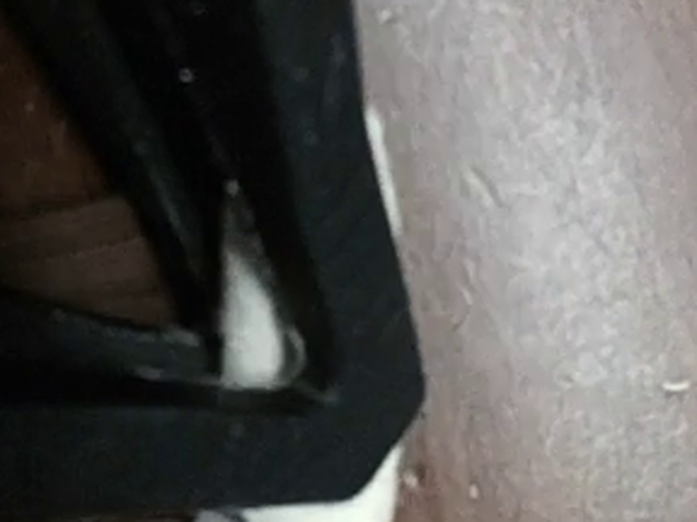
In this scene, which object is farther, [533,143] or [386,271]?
[533,143]

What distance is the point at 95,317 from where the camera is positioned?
3.52 inches

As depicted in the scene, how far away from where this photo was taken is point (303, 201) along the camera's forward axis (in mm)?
62

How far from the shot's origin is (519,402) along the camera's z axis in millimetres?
101

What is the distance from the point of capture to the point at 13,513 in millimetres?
49

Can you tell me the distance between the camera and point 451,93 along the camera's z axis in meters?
0.10

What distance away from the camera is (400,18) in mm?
95

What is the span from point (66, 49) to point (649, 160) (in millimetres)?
72

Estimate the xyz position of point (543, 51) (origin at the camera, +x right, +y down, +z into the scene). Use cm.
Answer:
(2.5, -2.6, 9.8)

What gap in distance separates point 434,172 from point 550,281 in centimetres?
2.0

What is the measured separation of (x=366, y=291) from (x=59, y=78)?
4.7 cm

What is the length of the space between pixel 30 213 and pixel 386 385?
0.05 m

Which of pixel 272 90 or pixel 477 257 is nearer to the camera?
pixel 272 90

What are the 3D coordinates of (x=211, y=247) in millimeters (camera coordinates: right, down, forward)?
(-15, -1, 88)

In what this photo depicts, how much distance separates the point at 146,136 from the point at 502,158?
0.141ft

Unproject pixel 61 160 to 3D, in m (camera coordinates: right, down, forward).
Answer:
(-0.034, -0.012, 0.091)

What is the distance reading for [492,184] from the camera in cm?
9.8

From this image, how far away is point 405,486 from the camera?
0.329 ft

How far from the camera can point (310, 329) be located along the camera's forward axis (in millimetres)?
72

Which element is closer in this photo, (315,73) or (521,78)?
(315,73)

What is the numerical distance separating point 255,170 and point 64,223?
3.9 centimetres
